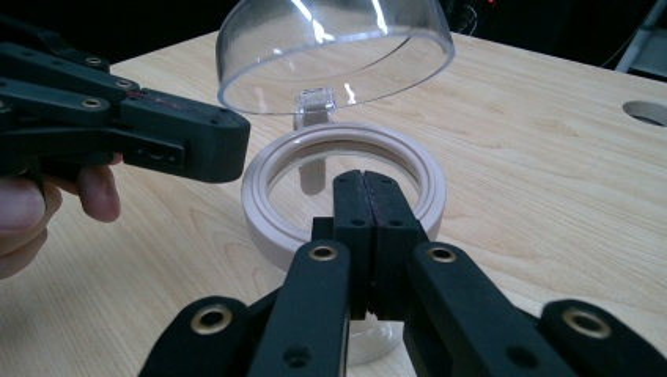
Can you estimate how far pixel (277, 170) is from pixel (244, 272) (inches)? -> 3.6 inches.
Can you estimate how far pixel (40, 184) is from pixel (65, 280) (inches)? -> 5.1 inches.
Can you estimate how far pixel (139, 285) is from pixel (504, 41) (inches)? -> 65.2 inches.
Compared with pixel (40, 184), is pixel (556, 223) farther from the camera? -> Yes.
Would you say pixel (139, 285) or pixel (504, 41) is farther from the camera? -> Pixel (504, 41).
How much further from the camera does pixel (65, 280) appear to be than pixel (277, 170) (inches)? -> 2.4 inches.
